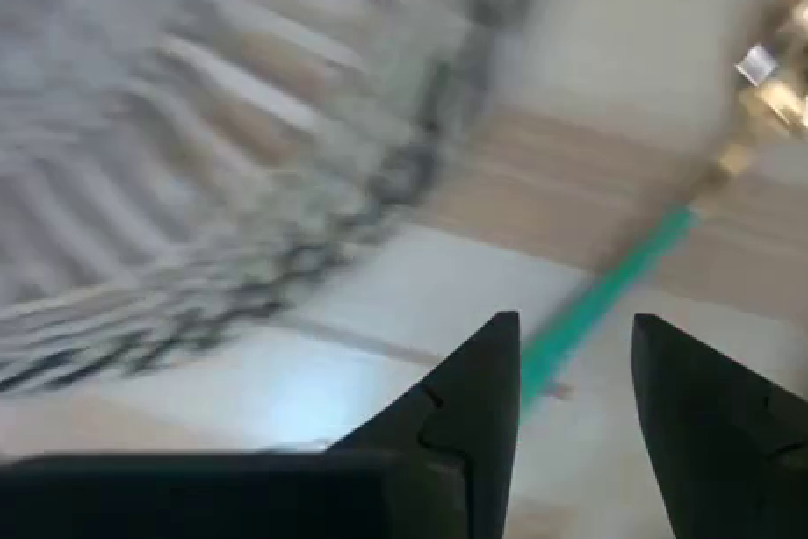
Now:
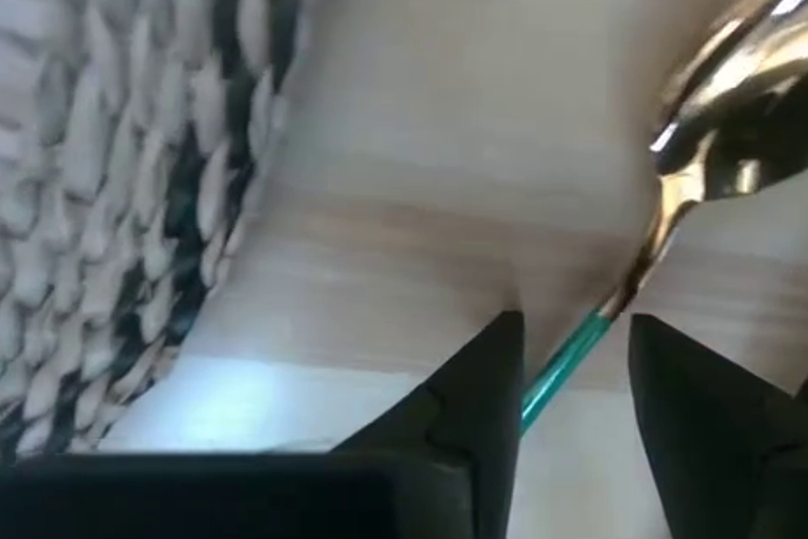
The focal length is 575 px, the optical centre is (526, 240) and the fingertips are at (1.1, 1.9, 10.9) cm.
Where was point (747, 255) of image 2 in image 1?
out of view
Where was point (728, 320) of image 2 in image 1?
[796, 248]
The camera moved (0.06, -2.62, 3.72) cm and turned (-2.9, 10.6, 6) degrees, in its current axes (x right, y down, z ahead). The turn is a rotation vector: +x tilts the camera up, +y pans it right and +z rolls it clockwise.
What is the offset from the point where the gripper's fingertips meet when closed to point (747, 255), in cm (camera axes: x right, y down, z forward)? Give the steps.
In image 1: out of view, so can't triangulate
Depth ≈ 10.1 cm
Right of the camera = (x − centre x) × depth / focal length = (747 − 526) × 10.1 / 575 = 3.9 cm
Down from the camera = (y − centre y) × depth / focal length = (255 − 240) × 10.1 / 575 = 0.3 cm
Offset = (right, down, depth) − fingertips = (3.9, 0.3, 10.1) − (1.1, 1.9, 10.9) = (2.8, -1.6, -0.8) cm
Between the fingers? maybe
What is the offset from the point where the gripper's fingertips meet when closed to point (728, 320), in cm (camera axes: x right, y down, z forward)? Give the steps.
In image 1: (796, 248)
Lens distortion: small
With the camera's turn undone = (796, 248) rotated by (2.9, -10.6, -6) degrees = (674, 198)
Disparity in y = 198 − 320 = -122 px
Pixels from centre = 198 − 240 = -42 px
Depth = (focal length × move down − pixels from centre × move ahead) / disparity = (575 × (-2.62) − (-42) × 3.72) / (-122) = (-1506.5 − (-156.24)) / (-122) = -1350.26 / (-122) = 11.1 cm
Right of the camera = (x − centre x) × depth / focal length = (728 − 526) × 11.1 / 575 = 3.9 cm
Down from the camera = (y − centre y) × depth / focal length = (320 − 240) × 11.1 / 575 = 1.5 cm
Offset = (right, down, depth) − fingertips = (3.9, 1.5, 11.1) − (1.1, 1.9, 10.9) = (2.8, -0.4, 0.2) cm
Between the fingers? maybe
